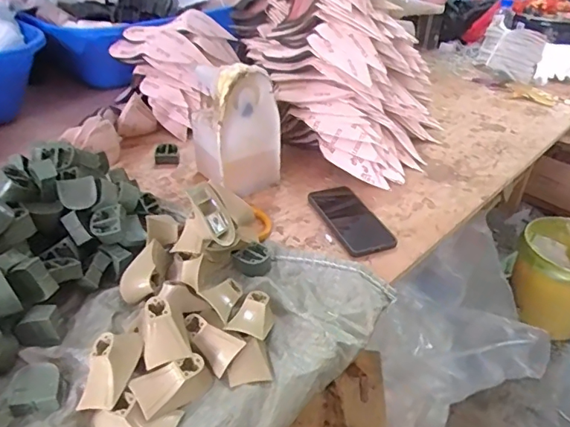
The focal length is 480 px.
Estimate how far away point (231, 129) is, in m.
0.744
